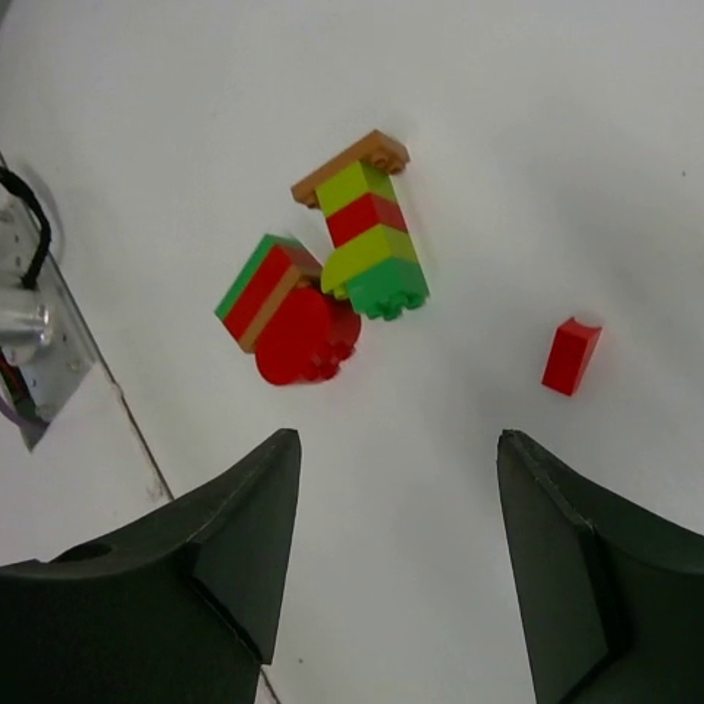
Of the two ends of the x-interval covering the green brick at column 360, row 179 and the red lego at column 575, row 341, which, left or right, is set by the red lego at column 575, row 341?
right
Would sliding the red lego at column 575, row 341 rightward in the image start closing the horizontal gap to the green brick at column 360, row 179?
no
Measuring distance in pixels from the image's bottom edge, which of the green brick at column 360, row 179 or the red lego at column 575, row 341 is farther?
the green brick
